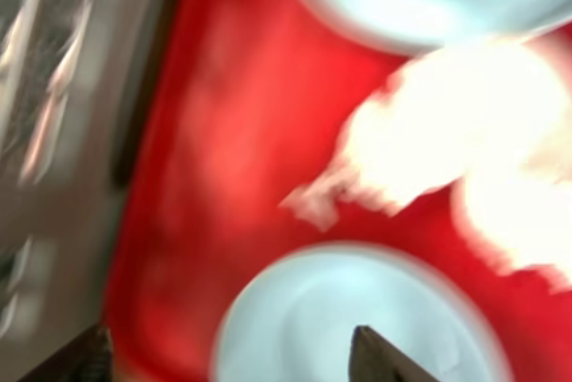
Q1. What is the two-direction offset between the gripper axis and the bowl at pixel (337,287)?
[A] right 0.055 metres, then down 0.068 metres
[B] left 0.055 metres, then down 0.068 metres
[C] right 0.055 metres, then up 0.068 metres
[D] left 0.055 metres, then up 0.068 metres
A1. [A] right 0.055 metres, then down 0.068 metres

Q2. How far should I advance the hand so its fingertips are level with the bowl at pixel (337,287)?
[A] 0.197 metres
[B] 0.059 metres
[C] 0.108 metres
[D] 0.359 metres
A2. [C] 0.108 metres

